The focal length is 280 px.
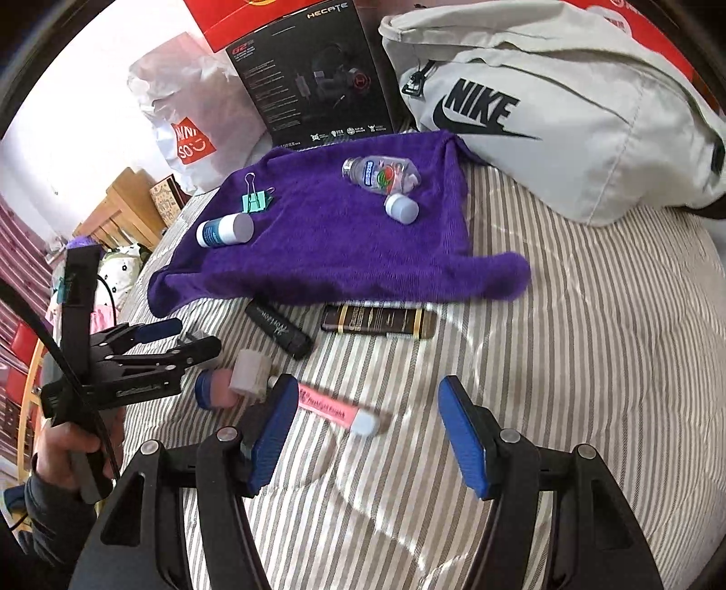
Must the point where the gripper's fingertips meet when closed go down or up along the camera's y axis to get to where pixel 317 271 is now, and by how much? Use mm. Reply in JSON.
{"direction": "up", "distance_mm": 63}

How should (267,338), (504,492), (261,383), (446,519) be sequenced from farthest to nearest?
1. (267,338)
2. (261,383)
3. (446,519)
4. (504,492)

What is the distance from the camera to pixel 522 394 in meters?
0.15

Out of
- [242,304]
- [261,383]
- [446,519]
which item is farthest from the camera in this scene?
[242,304]

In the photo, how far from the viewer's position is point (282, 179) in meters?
0.35

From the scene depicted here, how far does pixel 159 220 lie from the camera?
73.9 cm

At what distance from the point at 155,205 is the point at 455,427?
106.0 cm

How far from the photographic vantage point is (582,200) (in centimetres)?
17.5

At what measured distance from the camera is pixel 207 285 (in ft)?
0.81

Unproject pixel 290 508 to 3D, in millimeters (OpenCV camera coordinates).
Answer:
(-53, 134, 147)

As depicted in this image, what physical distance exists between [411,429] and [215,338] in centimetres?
17.3

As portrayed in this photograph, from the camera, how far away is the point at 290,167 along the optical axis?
0.34 metres

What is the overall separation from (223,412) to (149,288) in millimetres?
197

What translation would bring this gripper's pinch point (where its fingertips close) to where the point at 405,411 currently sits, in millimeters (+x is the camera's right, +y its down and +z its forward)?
(22, 28, 37)

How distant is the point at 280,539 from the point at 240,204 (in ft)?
1.32

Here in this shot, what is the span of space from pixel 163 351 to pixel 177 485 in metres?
0.27

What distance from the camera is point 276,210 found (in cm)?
31.6

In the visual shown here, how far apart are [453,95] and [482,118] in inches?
1.87

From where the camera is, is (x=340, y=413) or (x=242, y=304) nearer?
(x=340, y=413)

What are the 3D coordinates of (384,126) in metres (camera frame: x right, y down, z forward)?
(0.022, -0.266, 0.346)

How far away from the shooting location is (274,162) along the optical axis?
1.108 ft

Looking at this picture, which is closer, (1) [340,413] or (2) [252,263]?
(1) [340,413]

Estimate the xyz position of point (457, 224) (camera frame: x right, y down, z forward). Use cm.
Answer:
(6.3, -6.0, 18.6)

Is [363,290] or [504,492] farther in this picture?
[363,290]

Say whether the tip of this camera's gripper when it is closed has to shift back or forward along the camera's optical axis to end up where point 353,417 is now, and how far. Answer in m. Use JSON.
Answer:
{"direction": "forward", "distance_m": 0.033}

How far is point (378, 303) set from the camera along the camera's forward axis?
21.0 centimetres

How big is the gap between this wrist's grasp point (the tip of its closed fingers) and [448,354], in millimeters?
71
